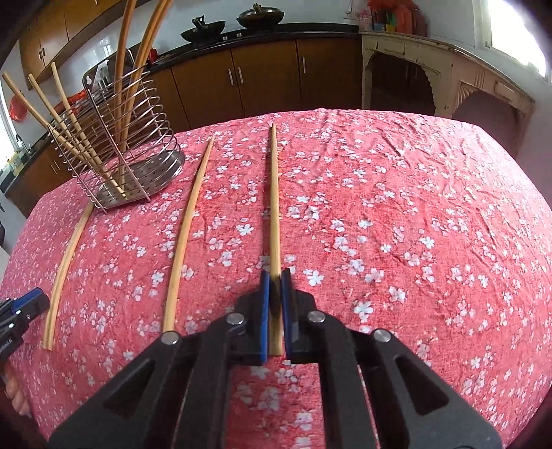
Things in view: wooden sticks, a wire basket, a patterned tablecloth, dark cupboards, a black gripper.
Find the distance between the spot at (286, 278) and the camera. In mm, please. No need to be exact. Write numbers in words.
one hundred ten millimetres

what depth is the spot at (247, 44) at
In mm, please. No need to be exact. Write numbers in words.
eight hundred sixty millimetres

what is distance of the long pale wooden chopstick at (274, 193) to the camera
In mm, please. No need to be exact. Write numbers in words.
one hundred seventy-nine millimetres

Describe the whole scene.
A table covered in a pinkish-red cloth with small white flowers fills most of the view, with several pale wooden sticks lying on it and more standing in a wire basket at the left. Black gripper fingers reach in from the bottom edge around the end of one stick. Behind the table are dark cupboards with a counter on top and a pale, worn-looking piece of furniture to the right.

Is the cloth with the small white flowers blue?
No, it's pinkish red.

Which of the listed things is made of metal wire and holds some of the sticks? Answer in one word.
Basket

